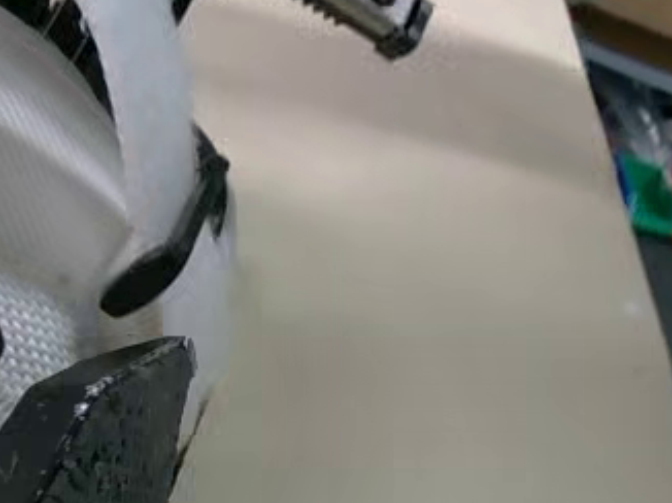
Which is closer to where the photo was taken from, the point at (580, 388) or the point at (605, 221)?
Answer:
point at (580, 388)
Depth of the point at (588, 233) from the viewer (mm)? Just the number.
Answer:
248
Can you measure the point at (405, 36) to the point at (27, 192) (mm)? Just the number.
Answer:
77
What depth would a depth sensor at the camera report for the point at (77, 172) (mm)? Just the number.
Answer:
121
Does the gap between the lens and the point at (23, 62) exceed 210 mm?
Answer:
nope
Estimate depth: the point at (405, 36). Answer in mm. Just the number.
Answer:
158
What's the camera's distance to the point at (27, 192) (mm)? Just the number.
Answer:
117
